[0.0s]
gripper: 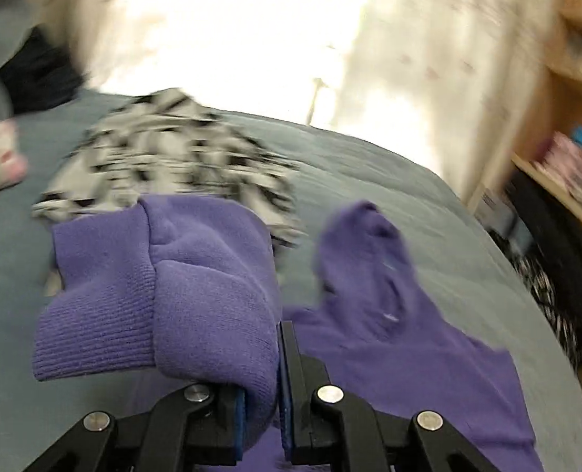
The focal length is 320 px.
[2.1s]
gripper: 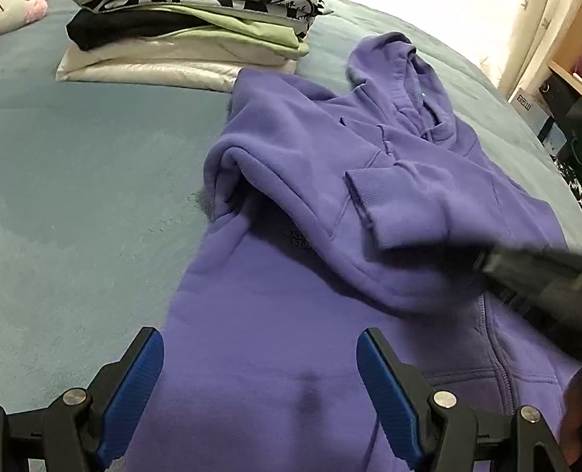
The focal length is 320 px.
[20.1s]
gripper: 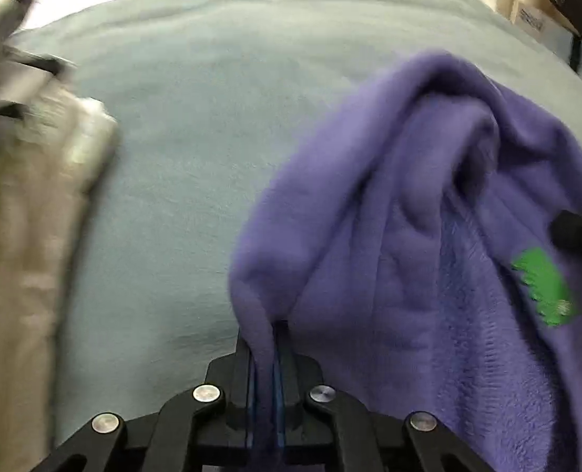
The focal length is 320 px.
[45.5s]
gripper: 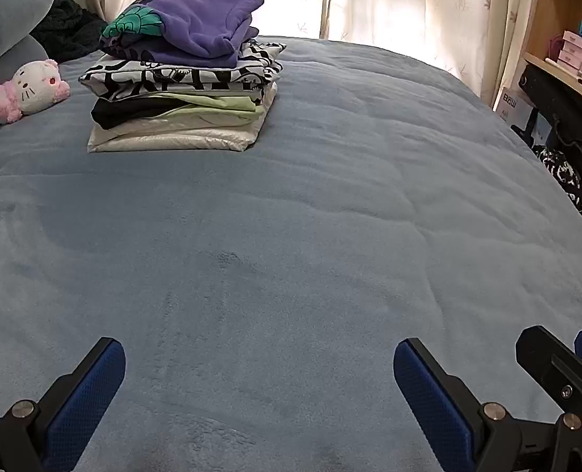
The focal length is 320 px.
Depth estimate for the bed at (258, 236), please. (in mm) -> 362
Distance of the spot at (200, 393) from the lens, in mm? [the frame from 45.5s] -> 225
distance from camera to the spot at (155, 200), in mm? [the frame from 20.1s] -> 180
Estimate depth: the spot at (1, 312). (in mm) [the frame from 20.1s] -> 99
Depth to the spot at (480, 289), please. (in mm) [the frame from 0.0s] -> 657
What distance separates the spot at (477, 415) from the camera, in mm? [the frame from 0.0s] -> 361
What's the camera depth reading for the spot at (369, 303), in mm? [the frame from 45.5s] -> 315
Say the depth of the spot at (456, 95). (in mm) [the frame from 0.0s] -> 1117
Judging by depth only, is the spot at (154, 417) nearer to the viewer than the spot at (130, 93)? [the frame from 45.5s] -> yes
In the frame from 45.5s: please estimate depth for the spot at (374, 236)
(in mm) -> 386
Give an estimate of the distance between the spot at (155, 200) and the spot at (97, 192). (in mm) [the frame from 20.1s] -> 47
